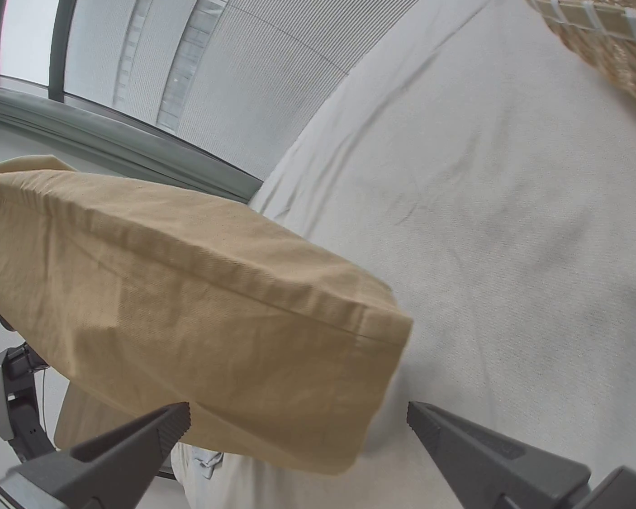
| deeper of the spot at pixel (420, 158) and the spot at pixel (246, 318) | The spot at pixel (420, 158). |
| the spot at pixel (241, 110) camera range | 114.6cm. |
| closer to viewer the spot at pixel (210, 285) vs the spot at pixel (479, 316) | The spot at pixel (210, 285). |
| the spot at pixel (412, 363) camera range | 15.6cm. |
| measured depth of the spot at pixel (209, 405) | 8.9cm. |
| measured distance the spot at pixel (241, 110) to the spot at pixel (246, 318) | 138.9cm. |
